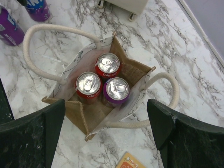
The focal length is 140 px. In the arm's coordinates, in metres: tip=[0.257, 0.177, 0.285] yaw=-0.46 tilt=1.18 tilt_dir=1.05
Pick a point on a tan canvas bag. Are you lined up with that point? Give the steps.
Tan canvas bag: pixel (100, 117)
Where the gripper would land, going straight down: (95, 117)
Offset right in the image ≈ 0.012 m
Offset up in the image ≈ 0.001 m
Image right, in the arm's axes = (cos(yaw), sin(yaw)) = (cos(-0.46), sin(-0.46)) = (0.896, -0.444)
Image up, in the arm's axes = (-sin(yaw), cos(yaw)) = (0.444, 0.896)
Move = offset right × image right + offset up × image up = 0.012 × (0.896, -0.444) + 0.001 × (0.444, 0.896) = (0.011, -0.004) m
Goal = tip + move = (0.257, 0.177) + (0.011, -0.004) = (0.268, 0.173) m
Distance to move = √(0.011² + (-0.004)²) = 0.012 m
Lined up (within 0.02 m)? 0.012 < 0.02, so yes
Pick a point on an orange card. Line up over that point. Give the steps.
Orange card: pixel (128, 161)
Where the gripper would land, going straight down: (95, 117)
Offset right in the image ≈ 0.090 m
Offset up in the image ≈ -0.121 m
Image right, in the arm's axes = (cos(yaw), sin(yaw)) = (cos(-0.46), sin(-0.46)) = (0.896, -0.444)
Image up, in the arm's axes = (-sin(yaw), cos(yaw)) = (0.444, 0.896)
Move = offset right × image right + offset up × image up = 0.090 × (0.896, -0.444) + (-0.121) × (0.444, 0.896) = (0.027, -0.148) m
Goal = tip + move = (0.257, 0.177) + (0.027, -0.148) = (0.284, 0.029) m
Distance to move = √(0.027² + (-0.148)²) = 0.150 m
Lined up before the move (within 0.02 m)? 0.150 ≥ 0.02, so no
